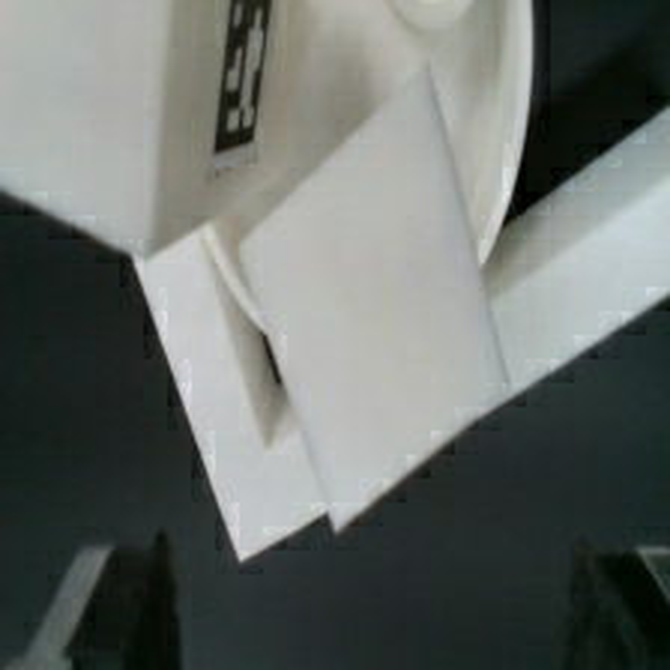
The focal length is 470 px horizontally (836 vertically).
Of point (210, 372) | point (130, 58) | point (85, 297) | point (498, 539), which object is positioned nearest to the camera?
point (130, 58)

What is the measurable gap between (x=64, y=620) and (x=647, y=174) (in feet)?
0.541

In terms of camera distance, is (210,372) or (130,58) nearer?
(130,58)

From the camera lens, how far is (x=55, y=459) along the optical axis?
0.628 feet

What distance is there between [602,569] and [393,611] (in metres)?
0.143

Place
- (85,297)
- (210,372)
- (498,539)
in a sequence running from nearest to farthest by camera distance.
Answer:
1. (210,372)
2. (85,297)
3. (498,539)

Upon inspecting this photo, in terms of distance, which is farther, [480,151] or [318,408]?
[480,151]

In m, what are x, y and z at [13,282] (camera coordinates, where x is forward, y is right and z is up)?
(0.176, -0.121, 0.010)

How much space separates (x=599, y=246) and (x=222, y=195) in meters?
0.111

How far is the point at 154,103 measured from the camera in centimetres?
7.5

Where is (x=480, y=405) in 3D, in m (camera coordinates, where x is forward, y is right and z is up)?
(0.085, 0.025, -0.008)

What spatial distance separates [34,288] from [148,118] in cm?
13.1

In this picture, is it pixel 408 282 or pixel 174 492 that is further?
pixel 174 492

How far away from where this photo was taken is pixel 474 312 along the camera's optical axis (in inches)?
3.22

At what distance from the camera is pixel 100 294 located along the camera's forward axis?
0.580ft

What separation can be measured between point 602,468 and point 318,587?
0.396 feet

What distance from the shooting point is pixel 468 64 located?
0.501ft

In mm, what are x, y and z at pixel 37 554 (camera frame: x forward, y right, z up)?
(201, -129, -54)

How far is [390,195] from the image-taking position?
3.06 inches

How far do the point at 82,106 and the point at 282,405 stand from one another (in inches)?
4.34

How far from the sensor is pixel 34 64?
0.239 feet

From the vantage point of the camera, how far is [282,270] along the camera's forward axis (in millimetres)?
80

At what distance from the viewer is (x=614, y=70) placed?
6.31 inches
